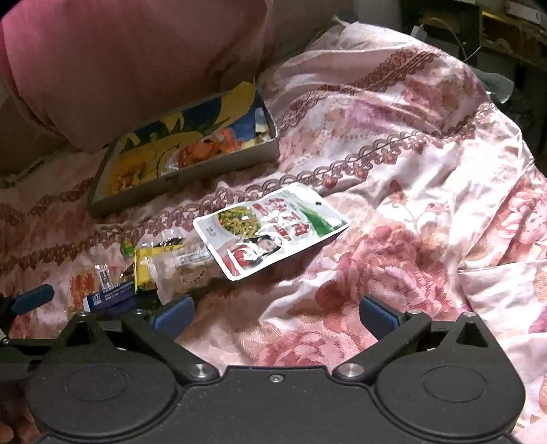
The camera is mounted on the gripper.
Measured from the camera, the pink floral bedspread at [410, 205] is 0.296 meters away.
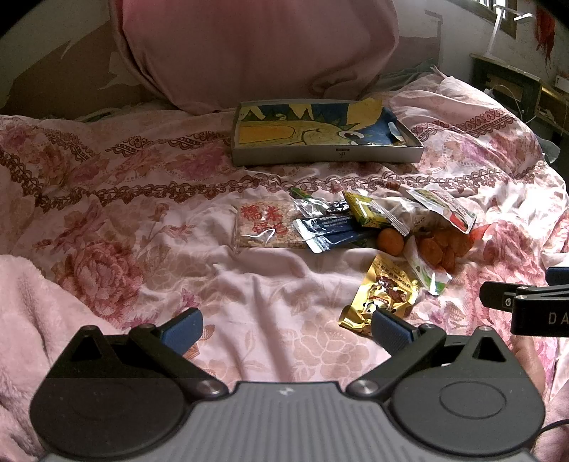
Measured from the camera, the gold pouch at [380, 296] is 0.253 meters away.
